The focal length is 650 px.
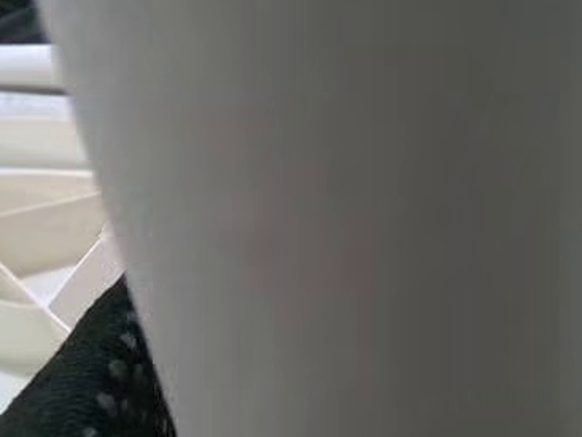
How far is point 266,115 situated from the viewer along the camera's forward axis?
0.149 ft

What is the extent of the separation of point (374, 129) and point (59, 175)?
0.344 meters

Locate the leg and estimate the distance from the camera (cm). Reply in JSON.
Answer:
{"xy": [356, 201], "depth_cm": 4.6}

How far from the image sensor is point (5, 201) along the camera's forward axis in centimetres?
36.3

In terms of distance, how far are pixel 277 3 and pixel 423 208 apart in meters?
0.017

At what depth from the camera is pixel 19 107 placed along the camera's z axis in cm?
42.4

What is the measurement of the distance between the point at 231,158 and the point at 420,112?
1.4 centimetres

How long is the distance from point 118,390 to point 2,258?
0.264m

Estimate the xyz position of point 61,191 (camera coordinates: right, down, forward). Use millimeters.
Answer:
(-122, -14, 359)

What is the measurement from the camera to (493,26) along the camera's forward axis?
0.039 m

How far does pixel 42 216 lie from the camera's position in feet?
1.026

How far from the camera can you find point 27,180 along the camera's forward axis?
364mm

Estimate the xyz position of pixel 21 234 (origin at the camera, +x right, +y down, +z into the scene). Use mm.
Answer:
(-123, 8, 309)

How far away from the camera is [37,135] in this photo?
405mm

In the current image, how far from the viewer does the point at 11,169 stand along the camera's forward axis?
1.368 ft
